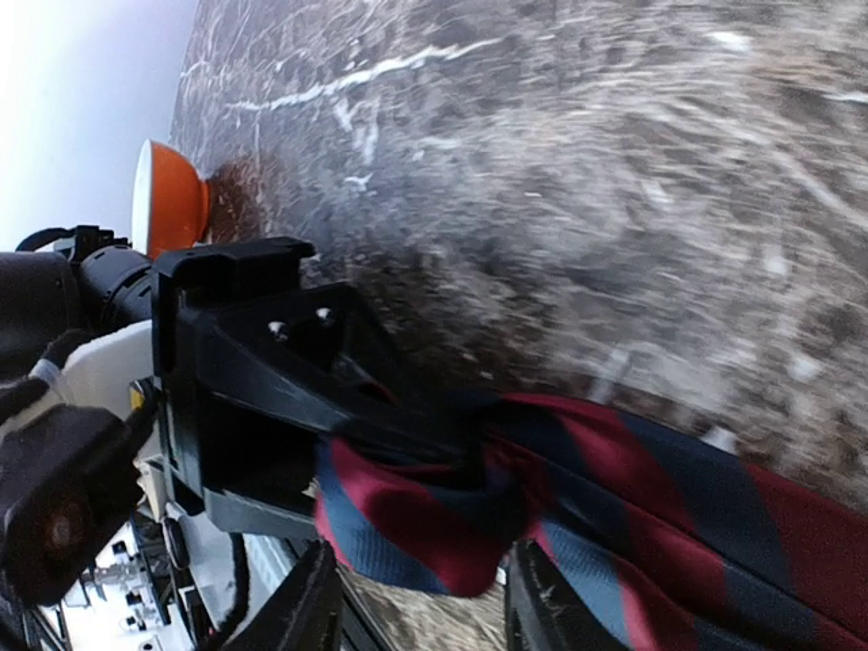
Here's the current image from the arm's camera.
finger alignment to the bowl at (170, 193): 0.193 m to the left, 0.046 m up
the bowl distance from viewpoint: 0.310 m
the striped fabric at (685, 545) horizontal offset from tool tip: 0.059 m to the right
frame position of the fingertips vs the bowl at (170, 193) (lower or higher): lower
